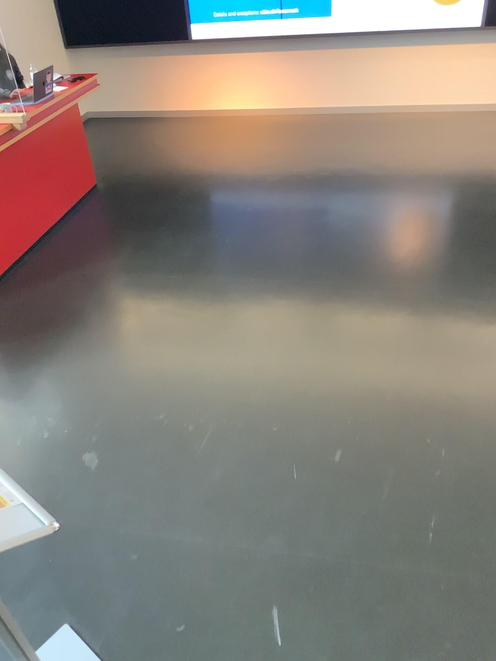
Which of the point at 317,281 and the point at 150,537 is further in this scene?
the point at 317,281

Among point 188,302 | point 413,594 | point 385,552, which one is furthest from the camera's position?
point 188,302

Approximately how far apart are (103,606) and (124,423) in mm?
896

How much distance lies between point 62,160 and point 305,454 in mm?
3341

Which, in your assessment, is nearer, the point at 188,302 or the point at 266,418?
the point at 266,418

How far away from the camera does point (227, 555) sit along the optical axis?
206cm

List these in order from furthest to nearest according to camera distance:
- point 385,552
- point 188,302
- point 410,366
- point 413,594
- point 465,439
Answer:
point 188,302, point 410,366, point 465,439, point 385,552, point 413,594

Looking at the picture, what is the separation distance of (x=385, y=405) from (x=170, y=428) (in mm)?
1038

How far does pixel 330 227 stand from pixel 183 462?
245cm

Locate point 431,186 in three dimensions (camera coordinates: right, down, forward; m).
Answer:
(1.61, -1.20, 4.79)

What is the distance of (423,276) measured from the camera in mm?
3564

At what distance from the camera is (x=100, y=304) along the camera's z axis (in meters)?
3.54

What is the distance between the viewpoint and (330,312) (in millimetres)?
3311

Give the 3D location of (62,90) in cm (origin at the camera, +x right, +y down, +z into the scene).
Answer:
(-152, -192, 451)

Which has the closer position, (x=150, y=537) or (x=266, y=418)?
(x=150, y=537)

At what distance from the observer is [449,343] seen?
300cm

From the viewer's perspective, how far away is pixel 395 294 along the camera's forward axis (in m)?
3.42

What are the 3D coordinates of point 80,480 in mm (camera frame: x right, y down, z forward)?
(-728, 685, 2393)

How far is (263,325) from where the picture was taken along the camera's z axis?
3.25 metres

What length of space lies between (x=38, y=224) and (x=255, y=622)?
11.2 ft

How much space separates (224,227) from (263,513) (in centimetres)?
266

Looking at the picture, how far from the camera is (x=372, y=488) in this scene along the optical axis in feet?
7.43

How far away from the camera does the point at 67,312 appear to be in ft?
11.5
